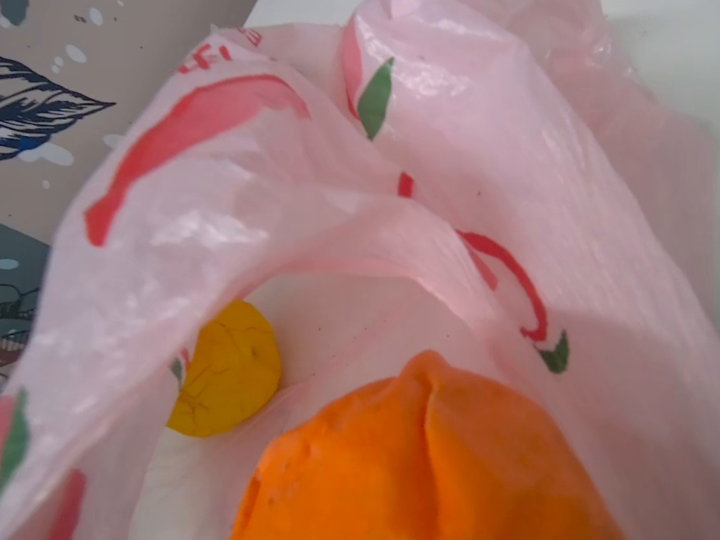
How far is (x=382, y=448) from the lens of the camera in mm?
63

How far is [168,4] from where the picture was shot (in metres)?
0.507

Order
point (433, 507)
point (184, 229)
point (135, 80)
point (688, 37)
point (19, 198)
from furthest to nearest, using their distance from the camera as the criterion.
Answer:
point (135, 80)
point (19, 198)
point (688, 37)
point (184, 229)
point (433, 507)

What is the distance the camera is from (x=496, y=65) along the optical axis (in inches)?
4.30

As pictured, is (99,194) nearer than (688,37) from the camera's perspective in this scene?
Yes

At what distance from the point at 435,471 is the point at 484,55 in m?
0.094

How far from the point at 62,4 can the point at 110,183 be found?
1.503ft

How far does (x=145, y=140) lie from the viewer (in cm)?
9.3

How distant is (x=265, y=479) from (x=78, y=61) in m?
0.500

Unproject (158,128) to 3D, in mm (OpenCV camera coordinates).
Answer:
(-38, -25, 95)

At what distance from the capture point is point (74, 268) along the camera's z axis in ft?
0.275

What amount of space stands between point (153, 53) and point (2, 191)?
18.7 cm

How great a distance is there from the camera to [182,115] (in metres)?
0.096

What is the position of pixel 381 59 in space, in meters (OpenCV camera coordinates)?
(0.007, -0.055, 0.130)

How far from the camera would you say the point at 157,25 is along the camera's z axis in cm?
50.2

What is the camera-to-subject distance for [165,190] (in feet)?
0.277

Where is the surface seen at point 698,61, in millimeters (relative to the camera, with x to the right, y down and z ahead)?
(171, -98, 210)

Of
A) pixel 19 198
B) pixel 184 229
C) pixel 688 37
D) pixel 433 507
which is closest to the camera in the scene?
pixel 433 507

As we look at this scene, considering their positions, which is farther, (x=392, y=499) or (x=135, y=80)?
(x=135, y=80)

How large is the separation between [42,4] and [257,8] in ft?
0.586

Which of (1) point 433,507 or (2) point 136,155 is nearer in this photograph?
(1) point 433,507

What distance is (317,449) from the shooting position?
0.220ft
